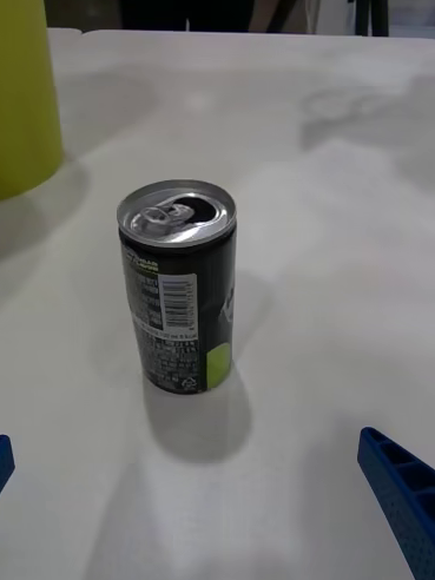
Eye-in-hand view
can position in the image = (177, 289)
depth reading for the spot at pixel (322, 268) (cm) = 34
